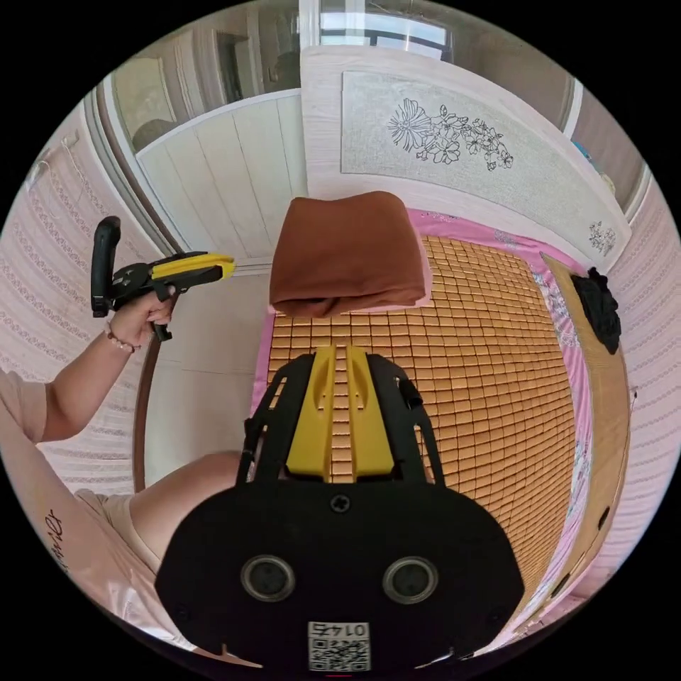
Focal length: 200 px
the spot at 445,201 z-depth (inches) = 17
the spot at 501,475-the spot at 264,186 closer to camera = spot at 501,475
distance from the spot at 445,201 to the spot at 399,501 (inches) = 26
depth of the spot at 237,208 (inches) = 22
depth at the spot at 501,459 (inches) = 14
